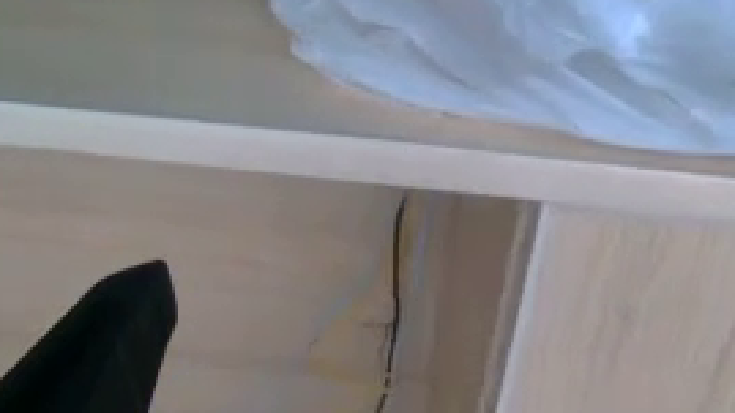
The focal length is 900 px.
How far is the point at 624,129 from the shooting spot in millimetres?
315

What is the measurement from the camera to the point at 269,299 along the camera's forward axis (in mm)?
1000

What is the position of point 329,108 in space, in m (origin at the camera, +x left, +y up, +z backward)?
(0.013, 0.035, -0.346)

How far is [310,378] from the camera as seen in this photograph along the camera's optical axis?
3.498ft

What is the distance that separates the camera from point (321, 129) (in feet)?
1.093

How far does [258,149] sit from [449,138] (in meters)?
0.069

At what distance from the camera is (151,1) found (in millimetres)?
411

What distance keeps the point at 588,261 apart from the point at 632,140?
5.9cm

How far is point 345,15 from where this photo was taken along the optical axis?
1.230ft

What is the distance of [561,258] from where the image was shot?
0.356 meters

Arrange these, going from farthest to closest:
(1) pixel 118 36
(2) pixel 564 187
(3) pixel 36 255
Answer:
(3) pixel 36 255 → (1) pixel 118 36 → (2) pixel 564 187

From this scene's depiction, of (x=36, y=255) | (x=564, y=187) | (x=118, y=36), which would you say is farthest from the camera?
(x=36, y=255)

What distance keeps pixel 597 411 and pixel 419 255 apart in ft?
1.758

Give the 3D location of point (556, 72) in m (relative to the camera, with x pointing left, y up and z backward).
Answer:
(-0.063, 0.044, -0.304)

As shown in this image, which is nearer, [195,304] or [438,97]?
[438,97]

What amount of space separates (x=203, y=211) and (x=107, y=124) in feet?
1.992

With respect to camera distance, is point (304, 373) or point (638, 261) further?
point (304, 373)

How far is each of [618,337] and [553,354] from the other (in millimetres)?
29

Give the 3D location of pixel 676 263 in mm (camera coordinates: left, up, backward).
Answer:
(-124, -23, -352)

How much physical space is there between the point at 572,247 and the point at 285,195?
23.19 inches

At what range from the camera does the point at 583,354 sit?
0.384 m

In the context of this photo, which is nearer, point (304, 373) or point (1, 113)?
point (1, 113)

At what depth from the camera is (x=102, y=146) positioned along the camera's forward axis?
340mm
